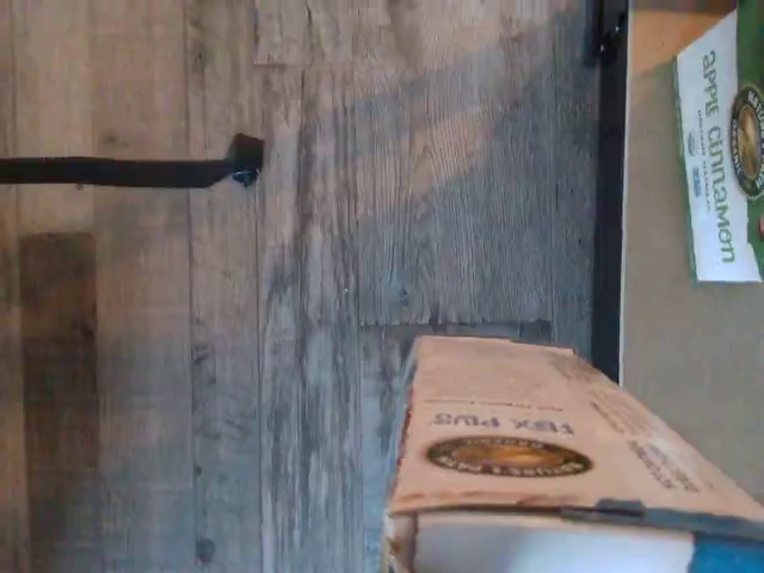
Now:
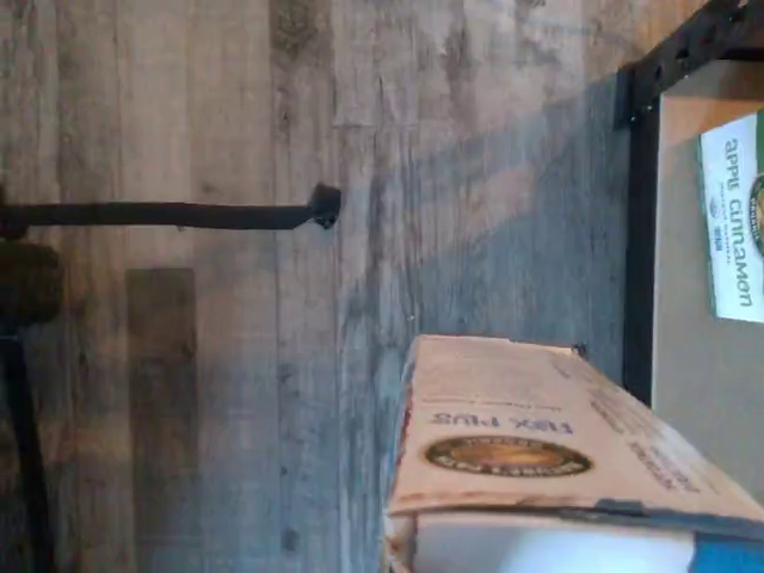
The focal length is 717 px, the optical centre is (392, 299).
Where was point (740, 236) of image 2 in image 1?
[721, 173]
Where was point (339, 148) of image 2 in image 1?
[261, 92]
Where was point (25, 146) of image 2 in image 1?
out of view
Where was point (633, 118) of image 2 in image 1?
[602, 48]
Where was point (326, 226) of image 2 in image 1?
[246, 183]
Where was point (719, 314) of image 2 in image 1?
[699, 277]
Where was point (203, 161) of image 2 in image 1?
[105, 109]
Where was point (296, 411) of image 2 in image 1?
[212, 399]
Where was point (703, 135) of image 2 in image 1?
[679, 56]
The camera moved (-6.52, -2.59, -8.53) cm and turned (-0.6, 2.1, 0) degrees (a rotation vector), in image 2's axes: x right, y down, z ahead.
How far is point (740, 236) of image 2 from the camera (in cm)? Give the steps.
Match in image 1: (721, 173)
Lens distortion: small
Corrected for the turn = (721, 173) rotated by (0.6, -2.1, 0) degrees = (690, 167)
Disparity in y = 167 − 236 = -69 px
Pixels from centre = 167 − 299 = -132 px
Depth = (focal length × move down − pixels from centre × move ahead) ÷ disparity = (717 × (-2.59) − (-132) × (-8.53)) ÷ (-69) = (-1857.03 − 1125.96) ÷ (-69) = -2982.99 ÷ (-69) = 43.2 cm
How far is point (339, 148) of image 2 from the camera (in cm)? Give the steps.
Match in image 1: (261, 92)
Lens distortion: small
Corrected for the turn = (261, 92) rotated by (0.6, -2.1, 0) degrees = (233, 82)
Disparity in x = 233 − 339 = -106 px
Pixels from centre = 233 − 392 = -159 px
Depth = (focal length × move right − pixels from centre × move ahead) ÷ disparity = (717 × (-6.52) − (-159) × (-8.53)) ÷ (-106) = (-4674.84 − 1356.27) ÷ (-106) = -6031.11 ÷ (-106) = 56.9 cm
